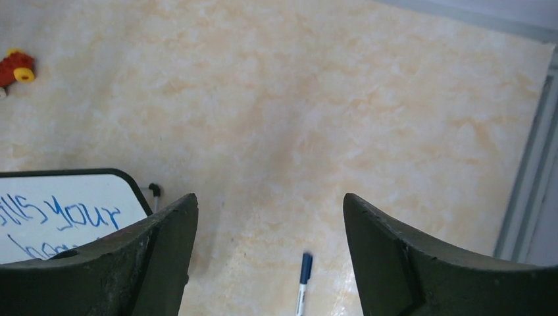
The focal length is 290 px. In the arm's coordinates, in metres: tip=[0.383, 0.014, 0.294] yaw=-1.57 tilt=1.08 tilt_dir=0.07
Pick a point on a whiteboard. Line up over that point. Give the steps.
Whiteboard: at (62, 210)
Spot straight below the gripper: (300, 213)
Offset right in the picture ≈ -0.267 m
Offset up in the picture ≈ -0.001 m
Picture right, in the arm's axes = (cos(yaw), sin(yaw)) = (cos(-1.57), sin(-1.57)) = (0.001, -1.000)
Picture up, in the arm's axes = (-sin(yaw), cos(yaw)) = (1.000, 0.001)
Move = offset right × picture right + offset up × picture up = -0.267 × (0.001, -1.000) + (-0.001) × (1.000, 0.001) = (-0.001, 0.267) m
New position = tip + move = (0.383, 0.014) + (-0.001, 0.267) = (0.382, 0.281) m
Distance to move = √((-0.001)² + 0.267²) = 0.267 m
Already lined up (within 0.02 m)? 0.267 ≥ 0.02, so no
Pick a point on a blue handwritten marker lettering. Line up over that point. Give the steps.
Blue handwritten marker lettering: at (18, 197)
Spot straight below the gripper: (300, 213)
Offset right in the picture ≈ -0.312 m
Offset up in the picture ≈ 0.013 m
Picture right, in the arm's axes = (cos(yaw), sin(yaw)) = (cos(-1.57), sin(-1.57)) = (0.001, -1.000)
Picture up, in the arm's axes = (-sin(yaw), cos(yaw)) = (1.000, 0.001)
Move = offset right × picture right + offset up × picture up = -0.312 × (0.001, -1.000) + 0.013 × (1.000, 0.001) = (0.013, 0.312) m
New position = tip + move = (0.383, 0.014) + (0.013, 0.312) = (0.396, 0.326) m
Distance to move = √(0.013² + 0.312²) = 0.312 m
Already lined up (within 0.02 m)? 0.312 ≥ 0.02, so no
